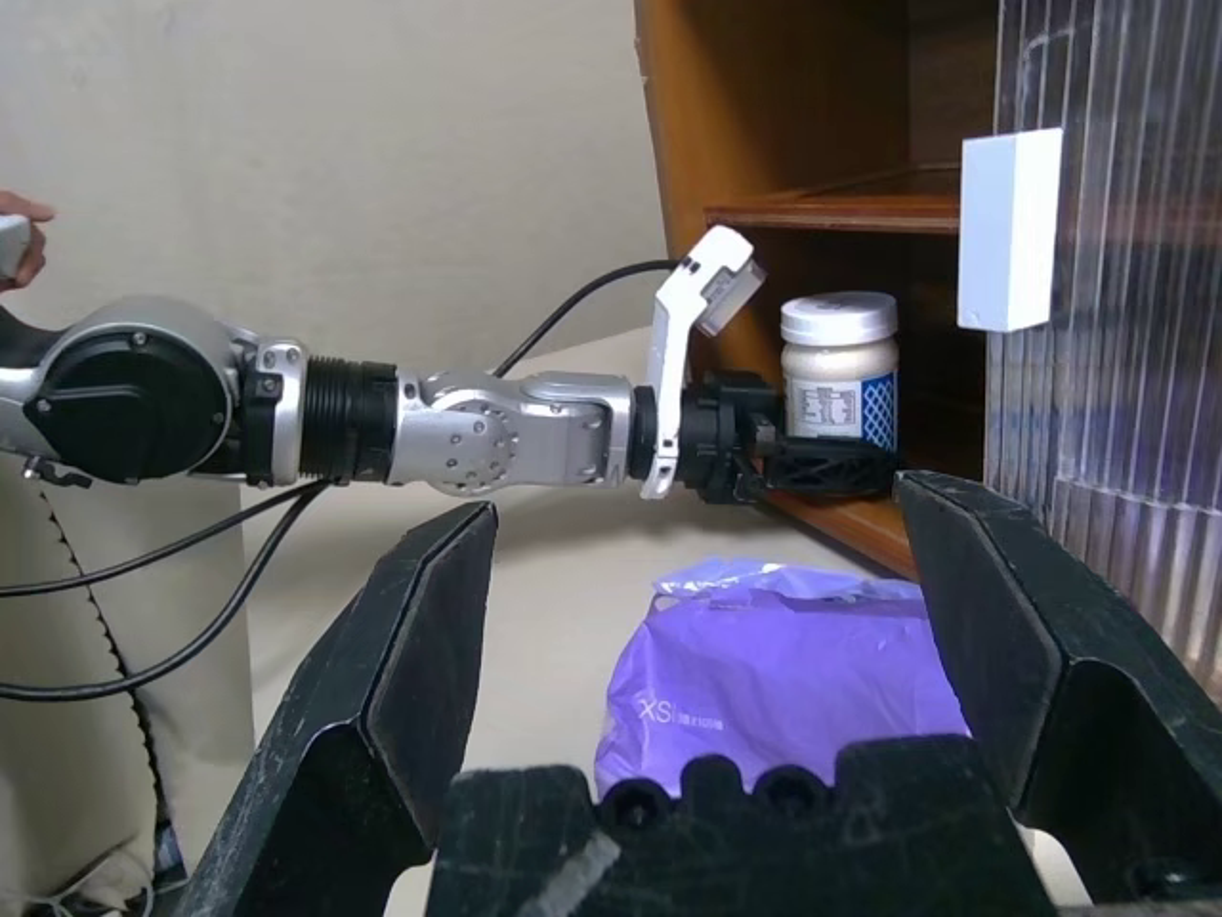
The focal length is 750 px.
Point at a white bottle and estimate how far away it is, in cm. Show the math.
Location: (842, 354)
Endpoints: (783, 371), (896, 371)
Apparent size = 896 - 783 = 113 px
Actual size ~ 5.3 cm
Distance from the camera = focal length * actual size / apparent size = 750 * 5.3 / 113 = 35.2 cm
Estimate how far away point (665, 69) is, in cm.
39.2
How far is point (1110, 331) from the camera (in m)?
0.230
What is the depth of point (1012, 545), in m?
0.081
